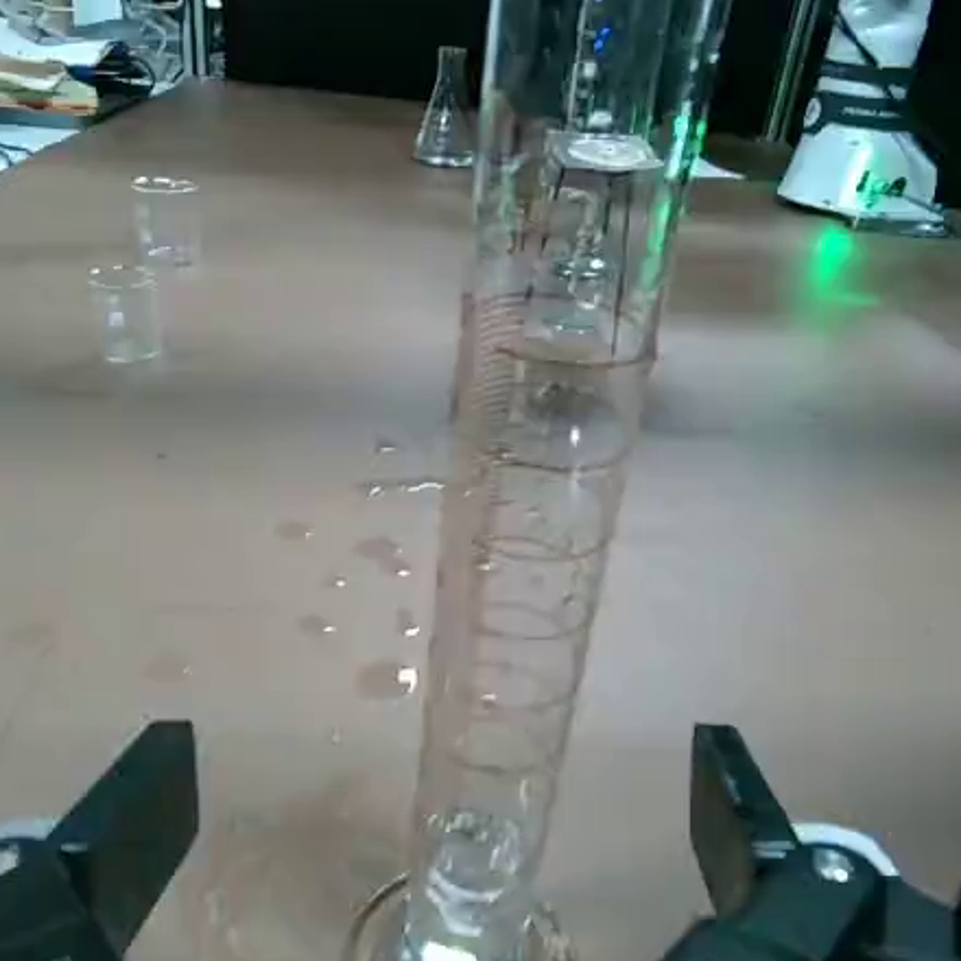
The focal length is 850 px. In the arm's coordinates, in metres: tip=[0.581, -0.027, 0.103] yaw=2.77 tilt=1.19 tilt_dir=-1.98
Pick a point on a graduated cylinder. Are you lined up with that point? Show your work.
Graduated cylinder: at (534, 516)
Where the gripper would land if lowered vertically: (433, 910)
Error right in the image ~ 0.010 m
Error up in the image ~ 0.006 m
Image right, in the arm's axes = (cos(yaw), sin(yaw)) = (cos(2.77), sin(2.77)) = (-0.932, 0.363)
Image up, in the arm's axes = (-sin(yaw), cos(yaw)) = (-0.363, -0.932)
Move = error right * image right + error up * image up = 0.010 * (-0.932, 0.363) + 0.006 * (-0.363, -0.932) = (-0.011, -0.002) m
Goal = tip + move = (0.581, -0.027) + (-0.011, -0.002) = (0.570, -0.029) m
Length of the move = sqrt((-0.011)**2 + (-0.002)**2) = 0.011 m
Lined up (within 0.02 m)? 0.011 < 0.02, so yes
